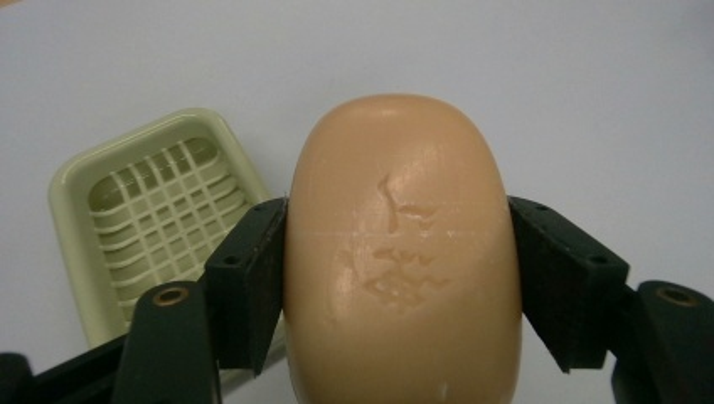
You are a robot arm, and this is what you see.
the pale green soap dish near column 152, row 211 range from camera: 0.176 metres
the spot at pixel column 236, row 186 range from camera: 0.178 metres
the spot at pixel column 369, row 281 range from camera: 0.069 metres
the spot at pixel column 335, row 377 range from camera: 0.067 metres
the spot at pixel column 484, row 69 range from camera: 0.238 metres
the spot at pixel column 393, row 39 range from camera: 0.250 metres
